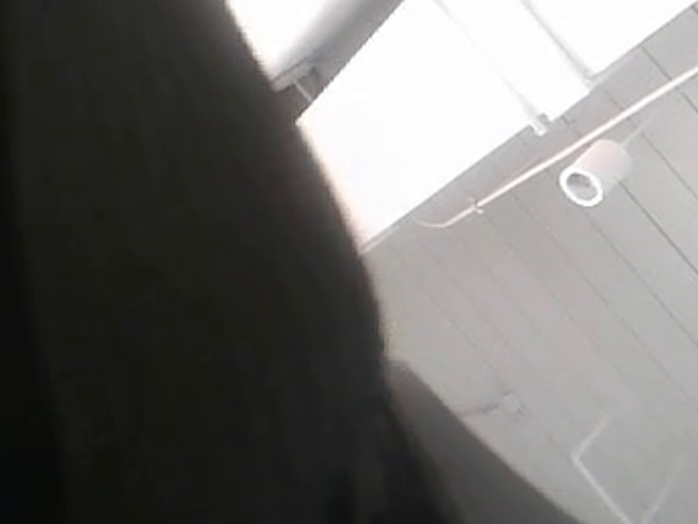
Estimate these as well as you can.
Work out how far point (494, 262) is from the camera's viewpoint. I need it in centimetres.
Depth: 428.1 centimetres.
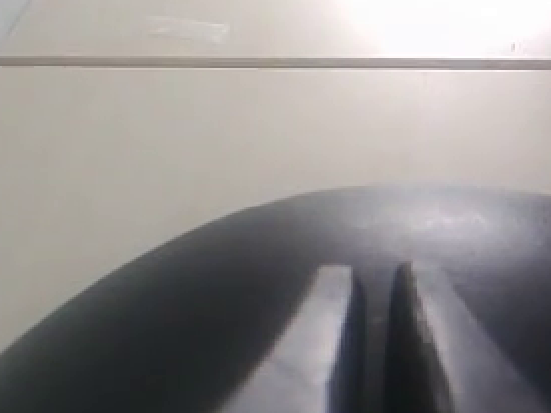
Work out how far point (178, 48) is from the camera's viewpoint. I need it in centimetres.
Depth: 92.3 centimetres.
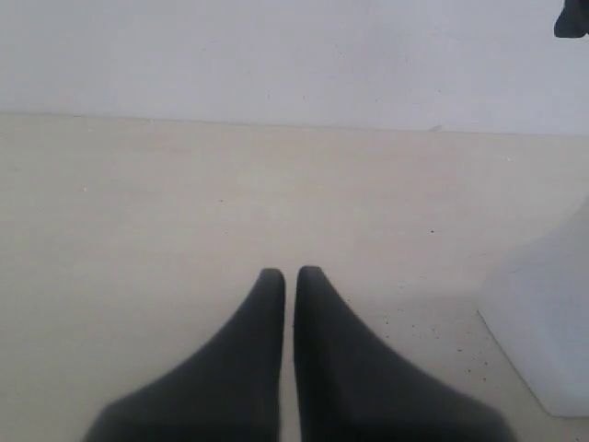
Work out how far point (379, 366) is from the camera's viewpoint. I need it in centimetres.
Depth: 7.4 centimetres.
